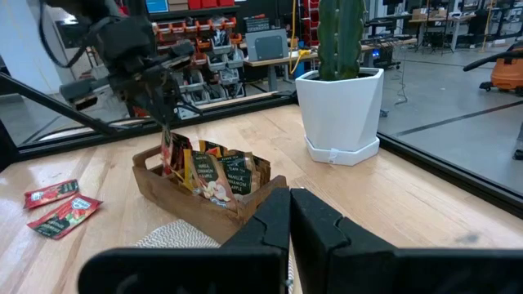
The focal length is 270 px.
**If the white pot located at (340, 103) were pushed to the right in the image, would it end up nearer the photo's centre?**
no

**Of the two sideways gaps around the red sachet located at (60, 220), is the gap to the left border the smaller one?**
yes

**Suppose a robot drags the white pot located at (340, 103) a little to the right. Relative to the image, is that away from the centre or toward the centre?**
away from the centre

